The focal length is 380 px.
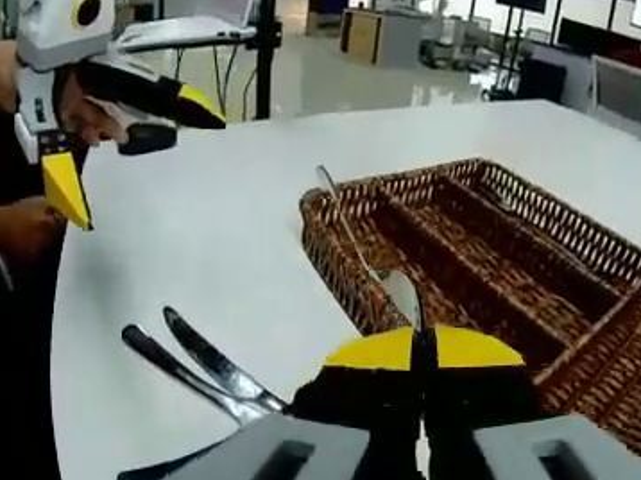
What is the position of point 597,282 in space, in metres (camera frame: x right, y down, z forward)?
(0.222, 0.047, 0.252)

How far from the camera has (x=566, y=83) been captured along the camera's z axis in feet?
10.382

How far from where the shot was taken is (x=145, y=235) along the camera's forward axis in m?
0.368

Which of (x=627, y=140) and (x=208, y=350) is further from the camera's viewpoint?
(x=627, y=140)

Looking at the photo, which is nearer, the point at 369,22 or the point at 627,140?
the point at 627,140

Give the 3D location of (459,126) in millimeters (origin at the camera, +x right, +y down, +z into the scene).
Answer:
(266, -218, 671)

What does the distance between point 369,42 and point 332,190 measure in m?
4.673

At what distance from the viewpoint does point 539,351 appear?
0.228 meters

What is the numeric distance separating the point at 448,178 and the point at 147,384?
0.354m

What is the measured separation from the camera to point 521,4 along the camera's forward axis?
299.0 cm

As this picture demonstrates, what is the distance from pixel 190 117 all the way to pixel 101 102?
0.091 metres

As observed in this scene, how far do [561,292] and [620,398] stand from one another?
0.120m

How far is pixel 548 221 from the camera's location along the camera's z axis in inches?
14.53

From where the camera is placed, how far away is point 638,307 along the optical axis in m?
0.263

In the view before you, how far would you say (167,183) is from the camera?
1.486ft

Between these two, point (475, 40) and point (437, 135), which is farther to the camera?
point (475, 40)

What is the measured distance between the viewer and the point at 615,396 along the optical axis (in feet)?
0.664
